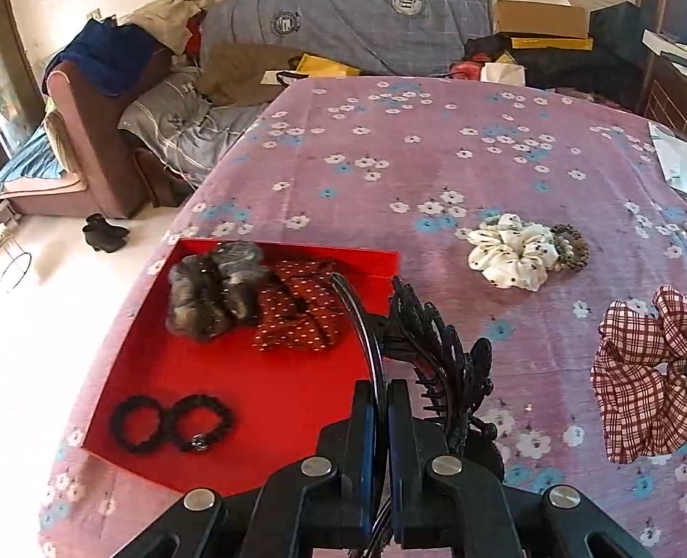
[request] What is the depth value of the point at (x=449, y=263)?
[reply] 36.1 centimeters.
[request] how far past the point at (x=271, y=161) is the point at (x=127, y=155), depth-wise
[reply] 106.5 centimeters.
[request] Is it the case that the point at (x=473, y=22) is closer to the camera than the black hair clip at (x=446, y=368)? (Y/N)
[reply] N.
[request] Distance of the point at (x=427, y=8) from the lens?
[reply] 128.2 centimeters.
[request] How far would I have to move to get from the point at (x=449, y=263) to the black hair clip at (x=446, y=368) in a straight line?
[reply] 25.0 centimeters.
